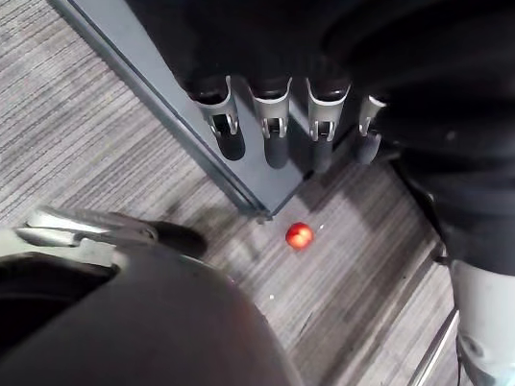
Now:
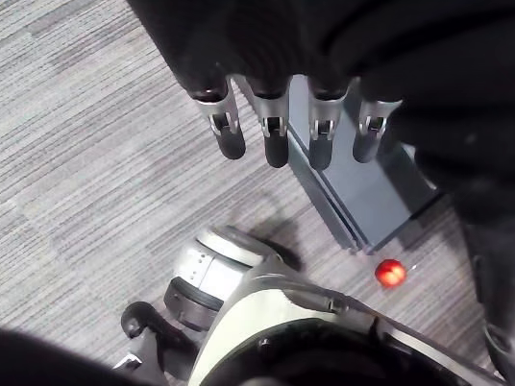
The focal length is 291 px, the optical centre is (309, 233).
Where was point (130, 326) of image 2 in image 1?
hidden
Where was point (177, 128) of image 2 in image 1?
[21, 104]
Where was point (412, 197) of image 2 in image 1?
[304, 157]
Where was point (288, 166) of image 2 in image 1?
[173, 138]
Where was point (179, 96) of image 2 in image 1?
[17, 66]
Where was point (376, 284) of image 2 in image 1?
[288, 249]
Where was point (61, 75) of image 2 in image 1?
out of view
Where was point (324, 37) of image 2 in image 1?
on the gripper
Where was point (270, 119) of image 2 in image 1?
on the gripper
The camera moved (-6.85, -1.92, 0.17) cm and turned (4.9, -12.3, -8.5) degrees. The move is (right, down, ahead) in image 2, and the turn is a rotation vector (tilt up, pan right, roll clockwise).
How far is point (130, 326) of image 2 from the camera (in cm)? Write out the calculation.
Same point in image 1: hidden, so can't triangulate
Depth ≈ 56.2 cm
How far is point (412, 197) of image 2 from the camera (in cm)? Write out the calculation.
Same point in image 1: (304, 157)
Lens distortion: small
Without the rotation = (304, 157) rotated by (-4.9, 12.3, 8.5) degrees = (376, 186)
Disparity in x = 376 - 412 = -36 px
Pixels from centre = 376 - 309 = 67 px
Depth = (focal length * move right - pixels from centre * move ahead) / disparity = (291 * (-6.85) - 67 * 0.17) / (-36) = (-1993.35 - 11.39) / (-36) = -2004.74 / (-36) = 55.7 cm
